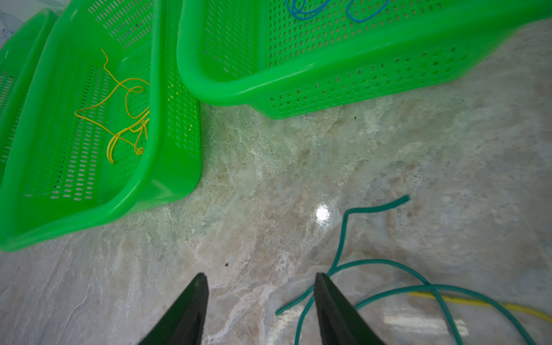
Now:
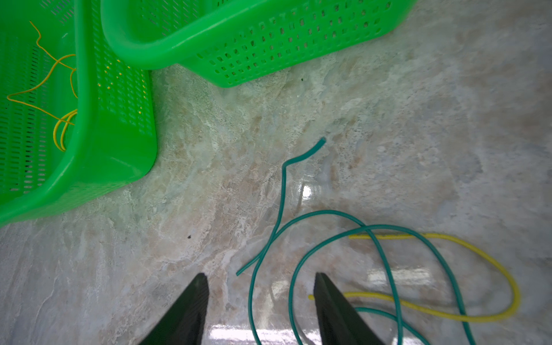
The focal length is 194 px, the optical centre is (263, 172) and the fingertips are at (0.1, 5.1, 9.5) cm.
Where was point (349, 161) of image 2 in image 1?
[408, 207]
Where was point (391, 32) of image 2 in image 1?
[458, 79]
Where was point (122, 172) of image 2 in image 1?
[170, 193]
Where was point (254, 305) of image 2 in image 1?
out of view
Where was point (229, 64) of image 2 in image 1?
[286, 101]
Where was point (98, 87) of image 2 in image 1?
[167, 116]
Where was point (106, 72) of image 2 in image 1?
[169, 101]
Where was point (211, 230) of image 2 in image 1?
[250, 261]
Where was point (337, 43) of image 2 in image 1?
[398, 87]
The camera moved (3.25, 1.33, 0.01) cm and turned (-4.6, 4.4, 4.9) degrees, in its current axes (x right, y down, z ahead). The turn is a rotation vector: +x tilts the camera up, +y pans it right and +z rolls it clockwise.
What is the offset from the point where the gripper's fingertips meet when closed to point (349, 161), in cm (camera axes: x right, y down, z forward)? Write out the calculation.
In image 1: (408, 207)
Lens distortion: small
Without the rotation = (408, 207) rotated by (4.6, -4.4, -4.9) degrees = (387, 179)
Parallax in x = 387 − 349 = 38 px
Pixels from centre = 387 − 263 = 124 px
Depth = (focal length × move right − pixels from centre × move ahead) / parallax = (194 × 3.25 − 124 × 0.01) / 38 = (630.5 − 1.24) / 38 = 629.26 / 38 = 16.6 cm
Right of the camera = (x − centre x) × depth / focal length = (349 − 263) × 16.6 / 194 = 7.4 cm
Down from the camera = (y − centre y) × depth / focal length = (161 − 172) × 16.6 / 194 = -0.9 cm
Offset = (right, down, depth) − fingertips = (7.4, -0.9, 16.6) − (0.1, 5.1, 9.5) = (7.3, -6.0, 7.1) cm
If I closed now, would that point be between the fingertips? no
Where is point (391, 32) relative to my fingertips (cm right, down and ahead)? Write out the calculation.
In image 1: (458, 79)
Lens distortion: small
Without the rotation = (458, 79) rotated by (4.6, -4.4, -4.9) degrees = (429, 51)
Parallax in x = 429 − 391 = 38 px
Pixels from centre = 429 − 263 = 166 px
Depth = (focal length × move right − pixels from centre × move ahead) / parallax = (194 × 3.25 − 166 × 0.01) / 38 = (630.5 − 1.66) / 38 = 628.84 / 38 = 16.5 cm
Right of the camera ≈ 11.0 cm
Down from the camera ≈ -11.2 cm
Offset = (right, down, depth) − fingertips = (11.0, -11.2, 16.5) − (0.1, 5.1, 9.5) = (10.9, -16.3, 7.0) cm
If I closed now, would that point be between the fingertips? no
